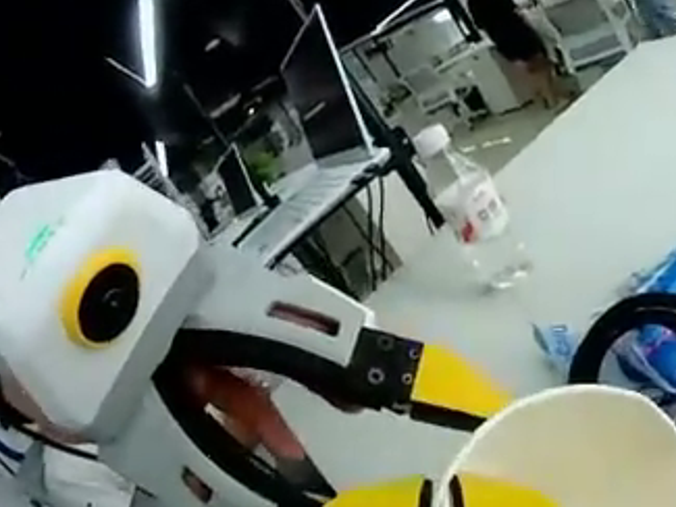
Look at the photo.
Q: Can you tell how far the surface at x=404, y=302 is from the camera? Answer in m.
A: Approx. 0.553 meters.
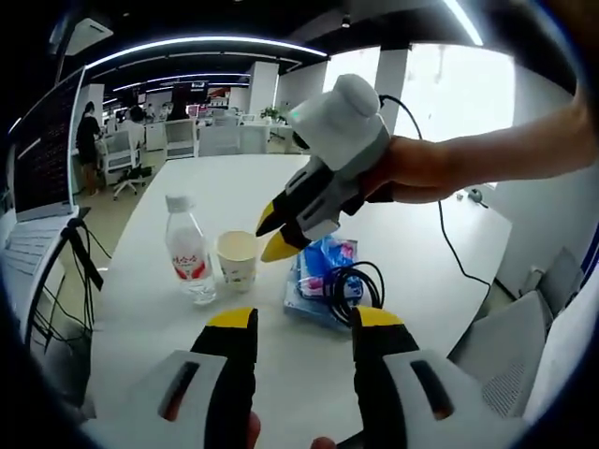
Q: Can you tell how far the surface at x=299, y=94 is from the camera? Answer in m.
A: Approx. 4.906 meters.
